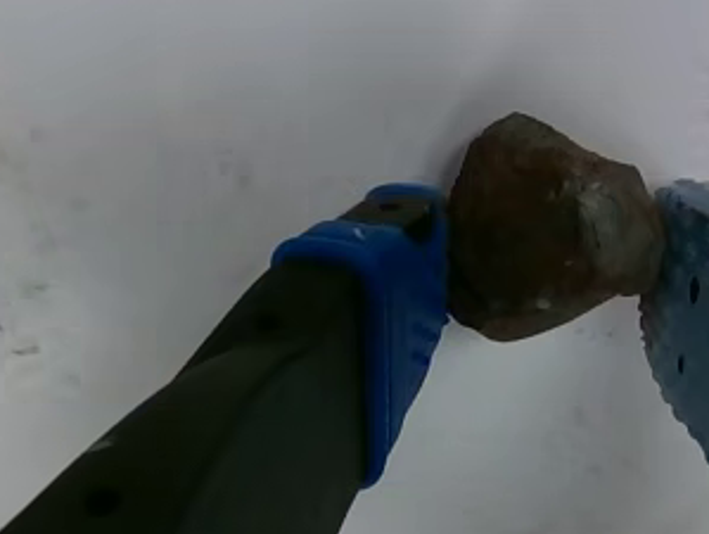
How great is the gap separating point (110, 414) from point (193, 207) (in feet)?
0.115

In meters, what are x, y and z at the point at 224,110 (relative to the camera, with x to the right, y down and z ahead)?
(-0.016, -0.019, 0.117)

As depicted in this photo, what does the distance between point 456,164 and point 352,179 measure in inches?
0.53

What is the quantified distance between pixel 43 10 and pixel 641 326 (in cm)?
8.5

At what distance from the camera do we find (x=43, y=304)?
13.2 cm

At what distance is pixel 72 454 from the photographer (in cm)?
14.2

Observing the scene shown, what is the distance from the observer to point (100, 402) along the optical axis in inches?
5.42

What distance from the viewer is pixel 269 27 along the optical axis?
0.112 meters

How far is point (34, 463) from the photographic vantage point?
0.143 m

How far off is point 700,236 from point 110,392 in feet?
0.276

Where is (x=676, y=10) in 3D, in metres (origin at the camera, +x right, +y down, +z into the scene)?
(0.038, -0.030, 0.105)

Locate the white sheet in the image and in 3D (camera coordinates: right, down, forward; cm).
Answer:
(60,169), at (-3.7, -1.2, 12.3)

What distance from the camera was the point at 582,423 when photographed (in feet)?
0.431

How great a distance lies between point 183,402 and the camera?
0.092 meters

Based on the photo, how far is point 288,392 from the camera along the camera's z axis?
0.319 ft

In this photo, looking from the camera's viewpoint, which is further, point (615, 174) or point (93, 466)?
point (615, 174)

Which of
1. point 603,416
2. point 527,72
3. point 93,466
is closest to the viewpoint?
point 93,466

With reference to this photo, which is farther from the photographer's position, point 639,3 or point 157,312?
point 157,312
